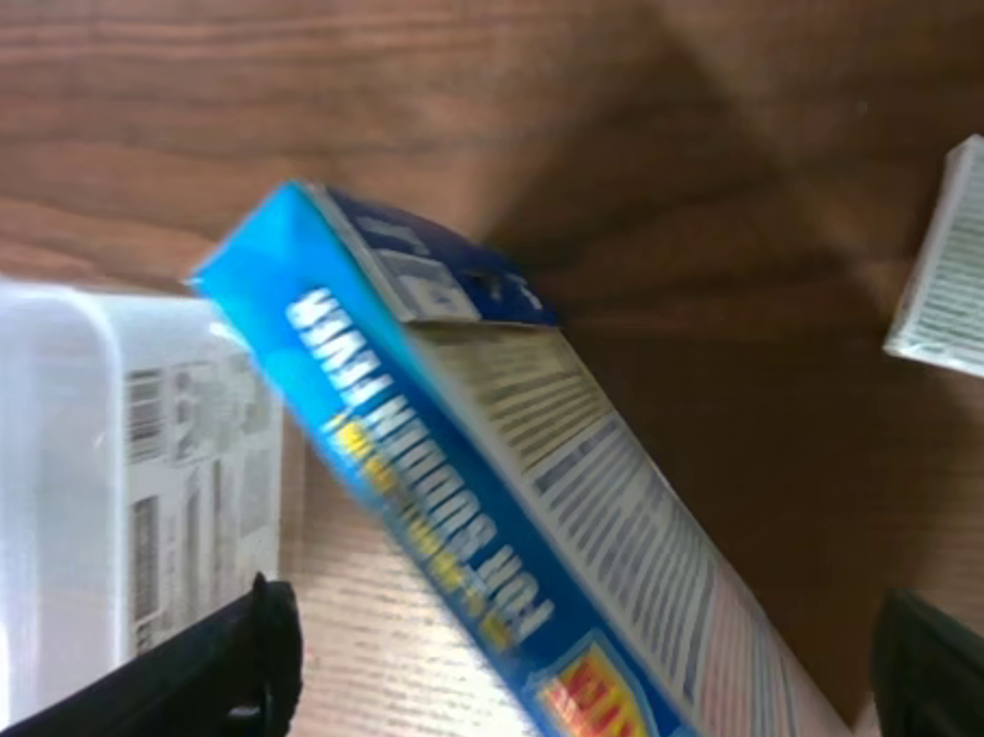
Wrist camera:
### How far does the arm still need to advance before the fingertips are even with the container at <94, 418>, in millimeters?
68mm

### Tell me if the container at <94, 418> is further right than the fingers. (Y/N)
N

